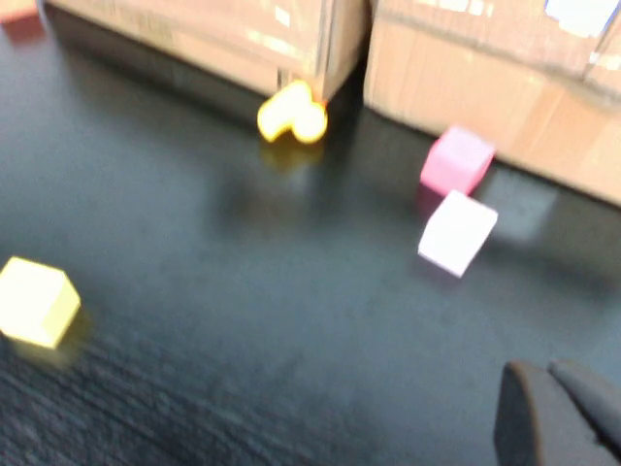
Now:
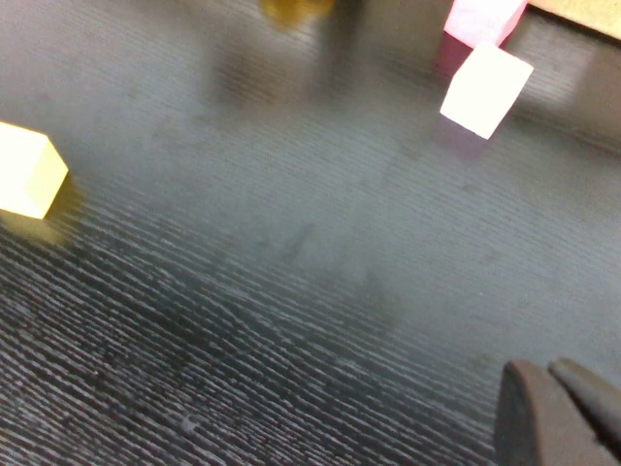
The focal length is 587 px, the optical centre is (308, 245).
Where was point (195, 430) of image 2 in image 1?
out of view
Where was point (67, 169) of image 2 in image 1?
[80, 301]
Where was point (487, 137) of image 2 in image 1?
[460, 273]
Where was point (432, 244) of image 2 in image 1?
[413, 371]
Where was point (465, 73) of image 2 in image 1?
[438, 218]
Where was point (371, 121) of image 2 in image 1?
[356, 257]
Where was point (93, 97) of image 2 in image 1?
[108, 235]
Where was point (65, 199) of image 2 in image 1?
[76, 329]
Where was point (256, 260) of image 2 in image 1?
[250, 386]
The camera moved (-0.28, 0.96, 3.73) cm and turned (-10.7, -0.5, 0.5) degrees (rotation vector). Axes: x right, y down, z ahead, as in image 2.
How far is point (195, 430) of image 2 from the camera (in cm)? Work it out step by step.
In image 1: out of view, so can't triangulate
Depth ≈ 29.9 cm
